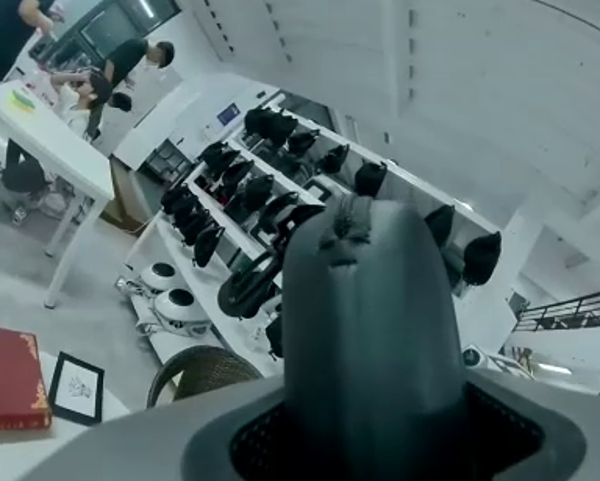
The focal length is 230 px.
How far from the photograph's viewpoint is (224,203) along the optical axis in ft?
5.991

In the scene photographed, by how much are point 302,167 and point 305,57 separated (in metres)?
2.023

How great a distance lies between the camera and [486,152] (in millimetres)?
1603

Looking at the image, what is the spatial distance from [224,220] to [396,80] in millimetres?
1716

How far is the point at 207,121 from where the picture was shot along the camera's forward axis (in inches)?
179.08

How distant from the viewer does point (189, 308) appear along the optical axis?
166.1 cm

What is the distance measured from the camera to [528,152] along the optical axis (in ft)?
4.013

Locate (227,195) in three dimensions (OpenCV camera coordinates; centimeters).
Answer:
(-48.4, -29.1, 162.5)

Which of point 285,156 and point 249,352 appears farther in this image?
point 285,156

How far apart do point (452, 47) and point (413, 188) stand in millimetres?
1190

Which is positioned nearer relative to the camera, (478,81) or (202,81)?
(478,81)

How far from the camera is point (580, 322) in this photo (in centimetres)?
207.5

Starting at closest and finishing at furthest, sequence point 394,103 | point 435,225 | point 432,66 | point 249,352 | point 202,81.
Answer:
1. point 435,225
2. point 249,352
3. point 432,66
4. point 394,103
5. point 202,81

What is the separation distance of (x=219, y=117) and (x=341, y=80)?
306.3cm

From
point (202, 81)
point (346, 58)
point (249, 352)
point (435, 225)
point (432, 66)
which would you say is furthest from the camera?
point (202, 81)

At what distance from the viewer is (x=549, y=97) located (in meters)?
0.827

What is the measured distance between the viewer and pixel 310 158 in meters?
1.714

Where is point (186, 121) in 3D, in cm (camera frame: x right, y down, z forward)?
(-217.0, -214.5, 425.0)

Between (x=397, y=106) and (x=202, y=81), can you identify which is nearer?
(x=397, y=106)

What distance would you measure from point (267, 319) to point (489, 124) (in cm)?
214.6

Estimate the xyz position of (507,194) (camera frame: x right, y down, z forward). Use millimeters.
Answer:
(1967, -507, 1699)

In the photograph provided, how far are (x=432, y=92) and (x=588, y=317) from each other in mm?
4437

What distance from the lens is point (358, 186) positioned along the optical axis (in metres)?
1.200
